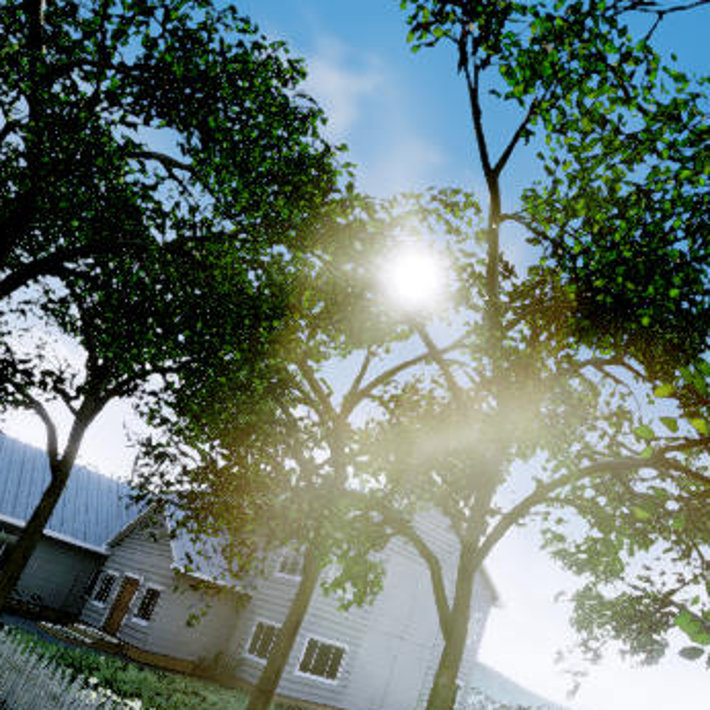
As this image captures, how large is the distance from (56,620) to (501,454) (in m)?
25.6

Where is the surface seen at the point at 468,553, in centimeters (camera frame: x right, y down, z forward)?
(184, 320, 996)

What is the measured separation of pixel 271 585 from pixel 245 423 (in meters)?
13.2

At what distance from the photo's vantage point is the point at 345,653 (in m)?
23.0

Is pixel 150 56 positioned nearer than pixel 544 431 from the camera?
No

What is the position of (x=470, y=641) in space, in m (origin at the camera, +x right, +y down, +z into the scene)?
(5.21, 12.85, 27.32)

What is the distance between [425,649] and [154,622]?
34.3 ft

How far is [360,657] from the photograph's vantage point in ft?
76.9

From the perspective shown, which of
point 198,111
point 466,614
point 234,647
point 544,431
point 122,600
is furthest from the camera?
point 122,600

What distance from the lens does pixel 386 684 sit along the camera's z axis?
2405cm

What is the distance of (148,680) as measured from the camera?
18.5 meters

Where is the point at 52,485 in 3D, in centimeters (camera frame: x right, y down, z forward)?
(-933, 435, 2198)

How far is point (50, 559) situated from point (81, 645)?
7.27 meters

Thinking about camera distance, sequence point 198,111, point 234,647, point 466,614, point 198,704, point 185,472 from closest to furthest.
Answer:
point 466,614 → point 198,111 → point 198,704 → point 234,647 → point 185,472

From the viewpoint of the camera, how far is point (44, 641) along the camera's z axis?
20.9 m

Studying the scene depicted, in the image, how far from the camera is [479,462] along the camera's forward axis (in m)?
10.4

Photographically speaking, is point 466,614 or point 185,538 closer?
point 466,614

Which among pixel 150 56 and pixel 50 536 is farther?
pixel 50 536

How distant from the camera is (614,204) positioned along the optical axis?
6.83m

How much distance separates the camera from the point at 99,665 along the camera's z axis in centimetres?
1789

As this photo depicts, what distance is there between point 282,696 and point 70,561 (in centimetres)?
1278

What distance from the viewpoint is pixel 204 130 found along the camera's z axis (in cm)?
1530

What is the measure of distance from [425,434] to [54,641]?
16.1 metres
